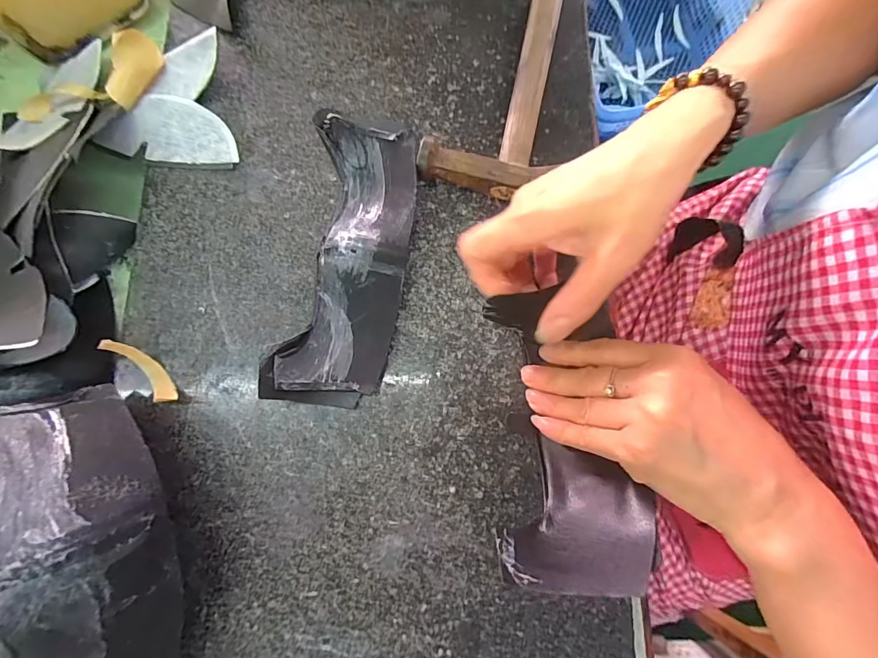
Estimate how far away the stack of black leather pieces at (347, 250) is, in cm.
29.2
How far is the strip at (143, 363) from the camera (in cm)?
27.7
